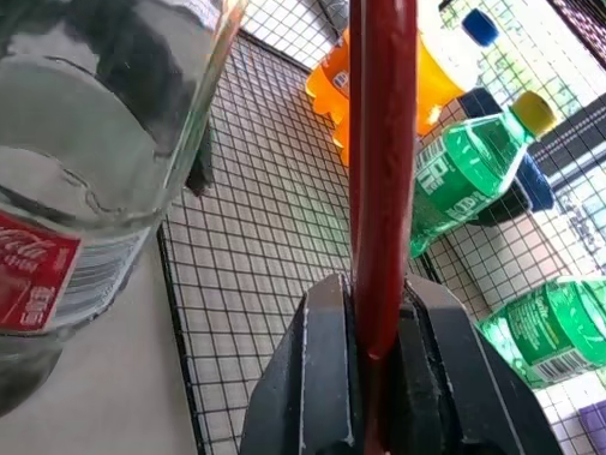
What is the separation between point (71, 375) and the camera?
0.17m

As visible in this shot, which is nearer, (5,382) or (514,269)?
(5,382)

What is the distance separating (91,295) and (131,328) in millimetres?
86

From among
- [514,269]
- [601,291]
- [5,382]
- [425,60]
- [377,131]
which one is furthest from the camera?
[514,269]

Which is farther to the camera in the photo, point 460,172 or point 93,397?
point 460,172

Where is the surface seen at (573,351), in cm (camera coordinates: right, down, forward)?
(16.5, 7.5, 28.0)

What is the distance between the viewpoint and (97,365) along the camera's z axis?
0.18 m

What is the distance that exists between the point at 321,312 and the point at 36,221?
6.3 cm

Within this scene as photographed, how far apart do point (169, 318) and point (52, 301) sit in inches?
4.13

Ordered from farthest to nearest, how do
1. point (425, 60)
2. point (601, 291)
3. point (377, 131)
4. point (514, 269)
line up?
point (514, 269)
point (425, 60)
point (601, 291)
point (377, 131)

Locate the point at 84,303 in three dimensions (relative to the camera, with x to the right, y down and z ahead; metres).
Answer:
(-0.054, 0.019, 0.119)

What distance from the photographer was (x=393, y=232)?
6.1 centimetres

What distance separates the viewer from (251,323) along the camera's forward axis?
243 millimetres

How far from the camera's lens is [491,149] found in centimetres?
31.2

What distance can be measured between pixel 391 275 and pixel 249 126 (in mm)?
291

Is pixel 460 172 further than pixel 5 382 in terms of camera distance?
Yes

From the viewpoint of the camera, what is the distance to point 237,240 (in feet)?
0.88

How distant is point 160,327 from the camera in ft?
0.68

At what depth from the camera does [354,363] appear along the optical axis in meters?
0.07

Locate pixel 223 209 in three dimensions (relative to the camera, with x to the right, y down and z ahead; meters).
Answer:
(-0.045, -0.010, 0.276)

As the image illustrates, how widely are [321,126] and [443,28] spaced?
0.414 ft

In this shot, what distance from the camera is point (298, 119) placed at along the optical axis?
396 mm
